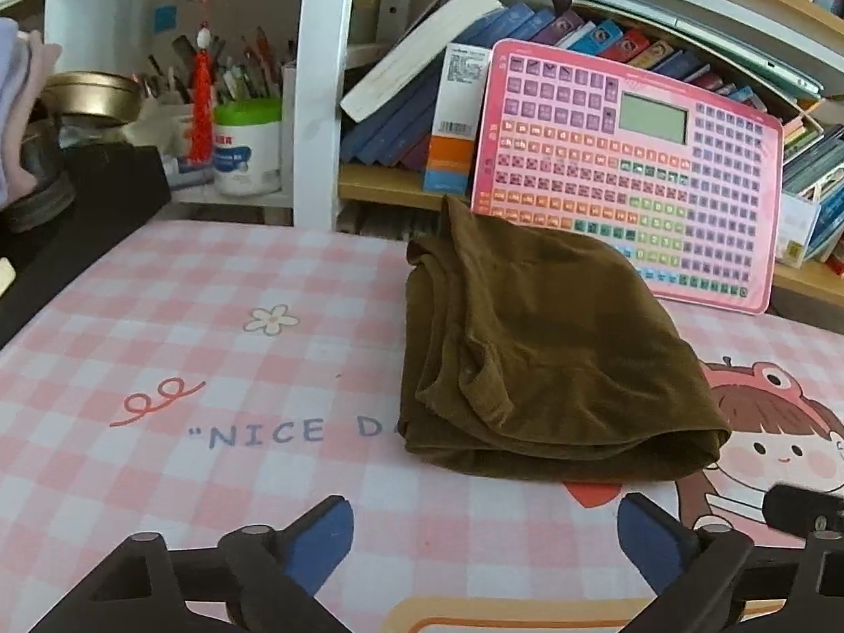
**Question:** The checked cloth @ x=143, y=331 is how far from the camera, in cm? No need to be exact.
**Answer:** 30

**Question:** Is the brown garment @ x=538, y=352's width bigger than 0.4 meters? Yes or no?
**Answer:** No

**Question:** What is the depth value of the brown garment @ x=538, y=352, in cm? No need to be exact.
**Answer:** 28

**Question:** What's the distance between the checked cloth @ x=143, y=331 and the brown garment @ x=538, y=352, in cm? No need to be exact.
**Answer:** 27

